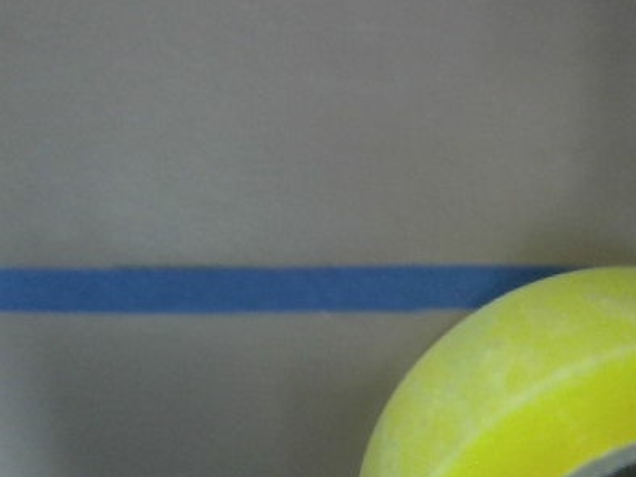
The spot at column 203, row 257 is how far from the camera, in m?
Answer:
roughly 0.168 m
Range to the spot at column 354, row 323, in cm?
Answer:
roughly 16.9 cm
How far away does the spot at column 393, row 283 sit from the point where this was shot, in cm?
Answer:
roughly 16.7 cm
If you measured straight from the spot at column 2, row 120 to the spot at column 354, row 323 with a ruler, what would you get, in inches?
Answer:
roughly 3.5 in
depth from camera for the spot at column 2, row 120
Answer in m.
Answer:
roughly 0.166 m
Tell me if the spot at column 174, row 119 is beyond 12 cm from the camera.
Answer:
yes
